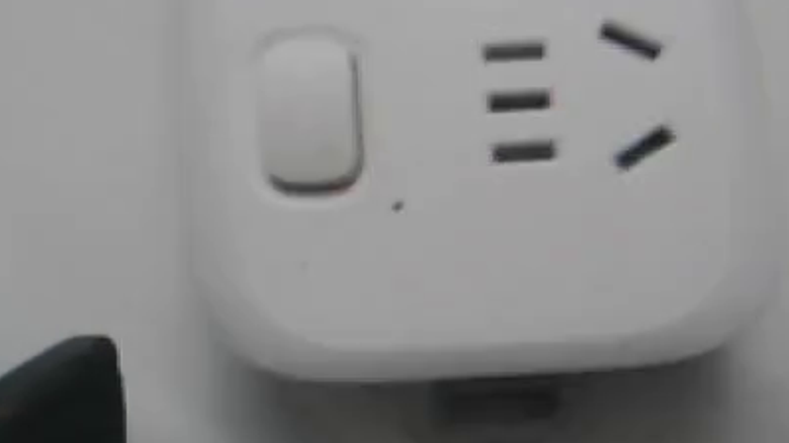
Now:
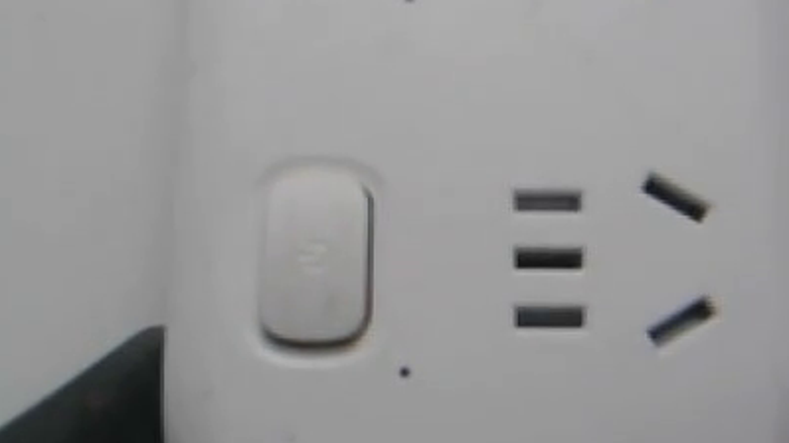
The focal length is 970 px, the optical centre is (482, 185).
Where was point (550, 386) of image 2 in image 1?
[490, 207]
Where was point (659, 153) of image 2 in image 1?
[593, 4]
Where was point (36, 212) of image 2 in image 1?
[73, 97]
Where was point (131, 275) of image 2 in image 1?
[154, 151]
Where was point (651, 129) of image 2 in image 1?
out of view
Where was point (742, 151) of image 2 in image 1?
[670, 1]
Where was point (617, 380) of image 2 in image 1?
[550, 202]
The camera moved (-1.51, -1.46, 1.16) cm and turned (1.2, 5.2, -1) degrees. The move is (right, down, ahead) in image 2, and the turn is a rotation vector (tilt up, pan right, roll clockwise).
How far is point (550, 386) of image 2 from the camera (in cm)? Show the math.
Match in image 1: (490, 207)
Lens distortion: small
Corrected for the turn = (490, 207) rotated by (-1.2, -5.2, 1) degrees = (401, 227)
Disparity in y = 227 - 386 = -159 px
Pixels from centre = 227 - 185 = 42 px
Depth = (focal length × move down - pixels from centre × move ahead) / disparity = (970 × (-1.46) - 42 × 1.16) / (-159) = (-1416.2 - 48.72) / (-159) = -1464.92 / (-159) = 9.2 cm
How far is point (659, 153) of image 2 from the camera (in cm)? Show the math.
Match in image 1: (593, 4)
Lens distortion: small
Corrected for the turn = (593, 4) rotated by (-1.2, -5.2, 1) degrees = (507, 27)
Disparity in x = 507 - 659 = -152 px
Pixels from centre = 507 - 482 = 25 px
Depth = (focal length × move right - pixels from centre × move ahead) / disparity = (970 × (-1.51) - 25 × 1.16) / (-152) = (-1464.7 - 29) / (-152) = -1493.7 / (-152) = 9.8 cm
